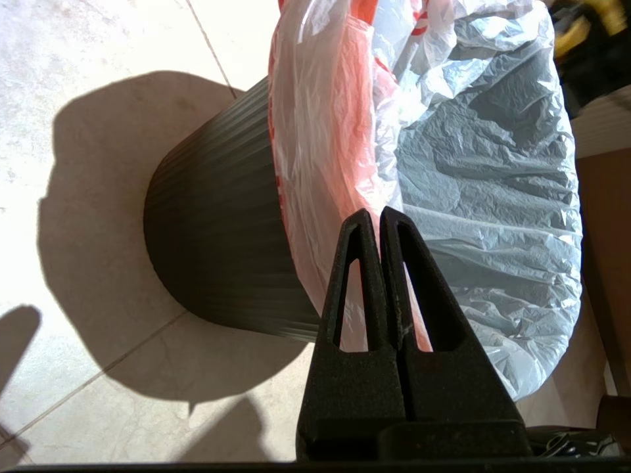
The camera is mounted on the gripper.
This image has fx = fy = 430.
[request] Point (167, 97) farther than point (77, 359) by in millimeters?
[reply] 75
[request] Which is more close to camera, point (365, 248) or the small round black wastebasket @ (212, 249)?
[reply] point (365, 248)
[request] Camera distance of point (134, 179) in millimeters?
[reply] 372
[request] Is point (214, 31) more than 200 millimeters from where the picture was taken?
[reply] Yes
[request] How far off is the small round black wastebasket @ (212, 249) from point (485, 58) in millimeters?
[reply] 225
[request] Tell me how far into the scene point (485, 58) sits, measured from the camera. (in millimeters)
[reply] 281
